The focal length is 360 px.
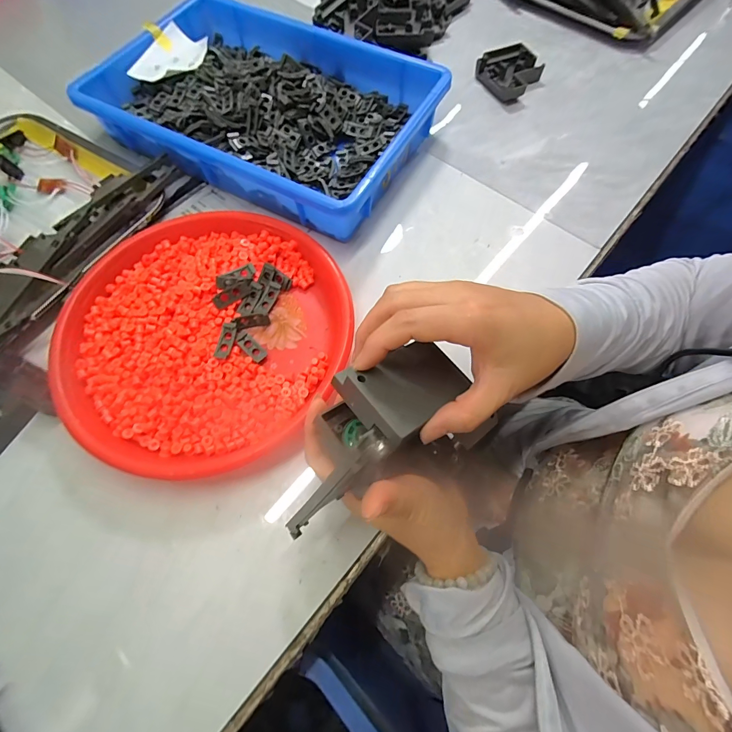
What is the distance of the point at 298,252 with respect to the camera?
0.361 meters

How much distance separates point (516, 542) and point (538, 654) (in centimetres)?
9.6

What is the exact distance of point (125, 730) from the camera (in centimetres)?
23.4

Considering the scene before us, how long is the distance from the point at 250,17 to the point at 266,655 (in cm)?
69.6

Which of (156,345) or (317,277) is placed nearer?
(156,345)

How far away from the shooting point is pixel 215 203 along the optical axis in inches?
16.33

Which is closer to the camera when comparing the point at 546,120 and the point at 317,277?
the point at 317,277

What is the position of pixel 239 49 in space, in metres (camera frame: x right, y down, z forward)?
(-0.176, -0.441, 0.502)

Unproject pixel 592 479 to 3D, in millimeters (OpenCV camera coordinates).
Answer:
(181, 90, 288)

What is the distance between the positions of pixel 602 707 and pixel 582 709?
0.019 metres

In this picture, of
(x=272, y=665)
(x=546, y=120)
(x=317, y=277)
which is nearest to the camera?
(x=272, y=665)

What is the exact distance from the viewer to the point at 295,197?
0.346 metres

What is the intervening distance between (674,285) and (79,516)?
0.508 meters

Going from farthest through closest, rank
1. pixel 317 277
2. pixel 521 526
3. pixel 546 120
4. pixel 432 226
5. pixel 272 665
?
1. pixel 546 120
2. pixel 432 226
3. pixel 317 277
4. pixel 521 526
5. pixel 272 665

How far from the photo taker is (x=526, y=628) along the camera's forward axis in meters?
0.235

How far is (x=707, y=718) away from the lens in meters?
0.139

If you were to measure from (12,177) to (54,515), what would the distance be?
395 mm

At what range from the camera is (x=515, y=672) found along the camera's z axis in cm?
22.1

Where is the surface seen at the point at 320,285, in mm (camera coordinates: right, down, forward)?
(-46, -80, 358)

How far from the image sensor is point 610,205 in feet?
1.352

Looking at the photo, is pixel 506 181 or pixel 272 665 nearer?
pixel 272 665

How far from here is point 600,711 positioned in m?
0.181

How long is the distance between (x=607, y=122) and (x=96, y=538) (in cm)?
71.5
